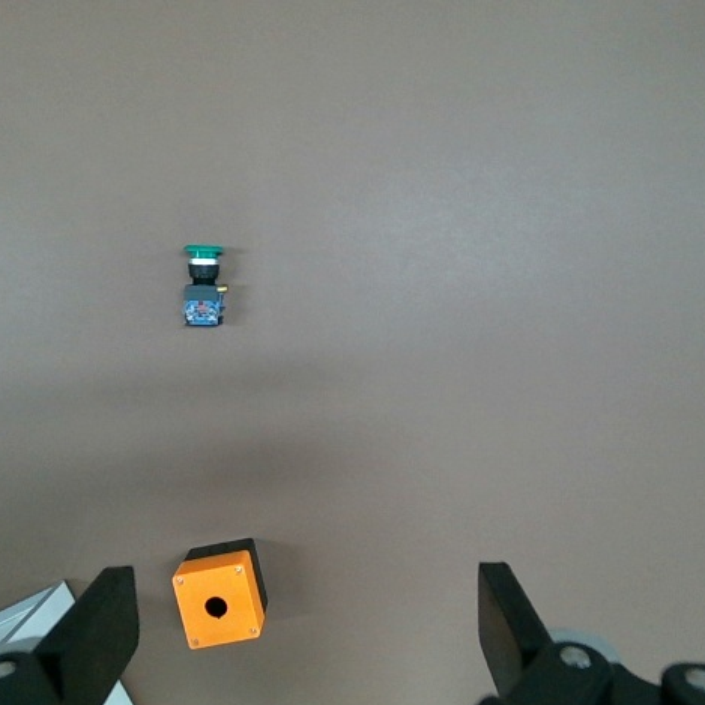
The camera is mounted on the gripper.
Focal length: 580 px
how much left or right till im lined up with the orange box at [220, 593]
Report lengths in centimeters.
Left: 10.9 cm.
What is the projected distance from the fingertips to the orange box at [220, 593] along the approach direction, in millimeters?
381 mm.
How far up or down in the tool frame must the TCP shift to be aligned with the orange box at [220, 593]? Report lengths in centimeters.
Down: 21.0 cm.
